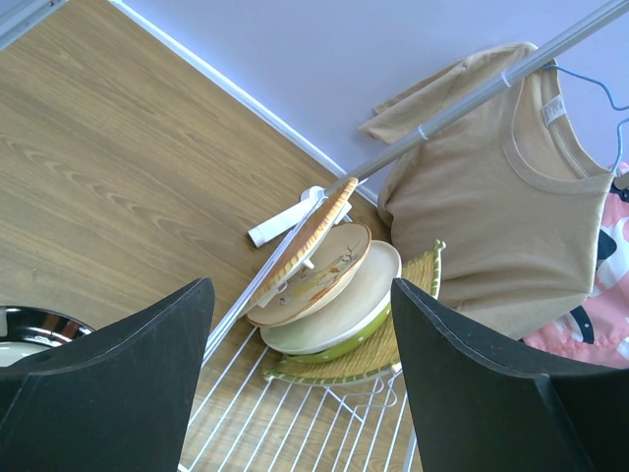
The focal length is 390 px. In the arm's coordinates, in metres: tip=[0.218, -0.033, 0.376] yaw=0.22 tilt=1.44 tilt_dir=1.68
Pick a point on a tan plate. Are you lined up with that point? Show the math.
Tan plate: pixel (337, 260)
Where the gripper would land if lowered vertically: (83, 396)
Error right in the image: about 0.210 m
Error up in the image: about 0.162 m
Image right, in the arm's axes = (cos(yaw), sin(yaw)) = (cos(0.22), sin(0.22)) = (0.976, 0.218)
Image up, in the arm's axes = (-sin(yaw), cos(yaw)) = (-0.218, 0.976)
Move = error right * image right + error up * image up = 0.210 * (0.976, 0.218) + 0.162 * (-0.218, 0.976) = (0.170, 0.204) m
Goal = tip + move = (0.218, -0.033) + (0.170, 0.204) = (0.388, 0.171) m
Distance to move = sqrt(0.170^2 + 0.204^2) = 0.266 m
Lined up (within 0.02 m)? 0.266 >= 0.02, so no
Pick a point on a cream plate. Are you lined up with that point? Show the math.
Cream plate: pixel (366, 295)
Where the gripper would land if lowered vertically: (83, 396)
Error right in the image: about 0.232 m
Error up in the image: about 0.114 m
Image right, in the arm's axes = (cos(yaw), sin(yaw)) = (cos(0.22), sin(0.22)) = (0.976, 0.218)
Image up, in the arm's axes = (-sin(yaw), cos(yaw)) = (-0.218, 0.976)
Move = error right * image right + error up * image up = 0.232 * (0.976, 0.218) + 0.114 * (-0.218, 0.976) = (0.202, 0.162) m
Goal = tip + move = (0.218, -0.033) + (0.202, 0.162) = (0.420, 0.129) m
Distance to move = sqrt(0.202^2 + 0.162^2) = 0.259 m
Lined up (within 0.02 m)? 0.259 >= 0.02, so no
